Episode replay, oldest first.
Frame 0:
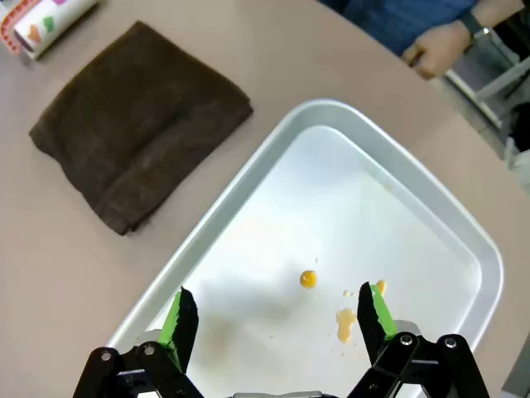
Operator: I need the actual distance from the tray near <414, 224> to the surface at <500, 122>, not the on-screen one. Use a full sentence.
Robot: The distance of the tray near <414, 224> from the surface at <500, 122> is about 141.2 centimetres.
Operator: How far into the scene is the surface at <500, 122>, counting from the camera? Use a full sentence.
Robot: The surface at <500, 122> appears at a camera distance of 113.9 centimetres.
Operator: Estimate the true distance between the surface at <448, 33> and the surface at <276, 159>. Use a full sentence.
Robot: The Euclidean distance from the surface at <448, 33> to the surface at <276, 159> measures 41.7 centimetres.
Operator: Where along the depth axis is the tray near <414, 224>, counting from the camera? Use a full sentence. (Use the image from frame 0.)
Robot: The range from the camera to the tray near <414, 224> is 27.3 centimetres.
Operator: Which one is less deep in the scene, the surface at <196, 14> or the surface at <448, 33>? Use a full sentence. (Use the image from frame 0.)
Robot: In the comparison between the surface at <196, 14> and the surface at <448, 33>, the closer to the camera is the surface at <196, 14>.
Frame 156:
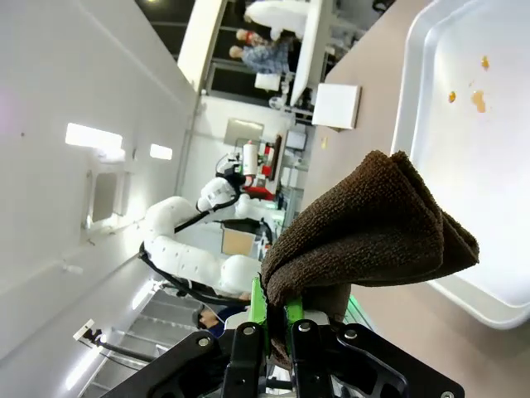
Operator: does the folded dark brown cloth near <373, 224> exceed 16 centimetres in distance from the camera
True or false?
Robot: False
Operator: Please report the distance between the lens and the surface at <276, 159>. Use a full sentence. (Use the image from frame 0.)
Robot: The range from the camera to the surface at <276, 159> is 25.8 centimetres.
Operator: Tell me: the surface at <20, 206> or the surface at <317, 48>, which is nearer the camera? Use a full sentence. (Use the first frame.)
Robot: In the comparison between the surface at <20, 206> and the surface at <317, 48>, the closer to the camera is the surface at <20, 206>.
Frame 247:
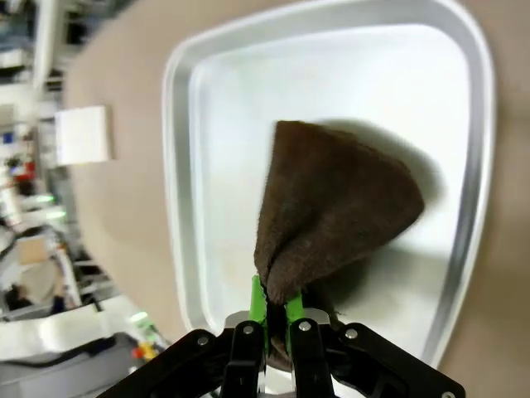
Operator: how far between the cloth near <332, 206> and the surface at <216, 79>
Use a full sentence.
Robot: Taking depth into account, the cloth near <332, 206> and the surface at <216, 79> are 20.4 centimetres apart.
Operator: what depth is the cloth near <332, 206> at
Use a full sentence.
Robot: In camera coordinates, the cloth near <332, 206> has a depth of 13.9 centimetres.
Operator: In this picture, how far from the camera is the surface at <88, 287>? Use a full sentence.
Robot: The photo places the surface at <88, 287> at a depth of 209.5 centimetres.
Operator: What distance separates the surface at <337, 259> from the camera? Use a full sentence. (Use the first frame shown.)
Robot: From where the picture was taken, the surface at <337, 259> is about 25.7 centimetres away.
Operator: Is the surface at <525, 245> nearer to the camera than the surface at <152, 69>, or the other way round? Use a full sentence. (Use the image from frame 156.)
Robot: Comparing how far the surface at <152, 69> and the surface at <525, 245> are from the camera, the nearer is the surface at <525, 245>.
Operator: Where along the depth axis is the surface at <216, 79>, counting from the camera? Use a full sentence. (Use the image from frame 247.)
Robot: The range from the camera to the surface at <216, 79> is 27.9 centimetres.
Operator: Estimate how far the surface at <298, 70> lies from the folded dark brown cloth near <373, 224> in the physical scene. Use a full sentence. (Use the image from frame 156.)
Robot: The real-world distance between the folded dark brown cloth near <373, 224> and the surface at <298, 70> is approximately 222.6 centimetres.
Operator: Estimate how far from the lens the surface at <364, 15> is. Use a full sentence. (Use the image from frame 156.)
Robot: The surface at <364, 15> appears at a camera distance of 270.1 centimetres.
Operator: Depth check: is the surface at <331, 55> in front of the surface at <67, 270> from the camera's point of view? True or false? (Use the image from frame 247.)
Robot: True
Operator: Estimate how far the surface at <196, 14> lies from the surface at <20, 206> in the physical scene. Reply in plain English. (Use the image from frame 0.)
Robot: Straight-line distance, the surface at <20, 206> to the surface at <196, 14>: 27.5 centimetres.
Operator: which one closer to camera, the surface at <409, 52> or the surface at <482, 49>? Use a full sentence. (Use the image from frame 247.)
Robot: From the camera's viewpoint, the closer of the surface at <409, 52> and the surface at <482, 49> is the surface at <482, 49>.
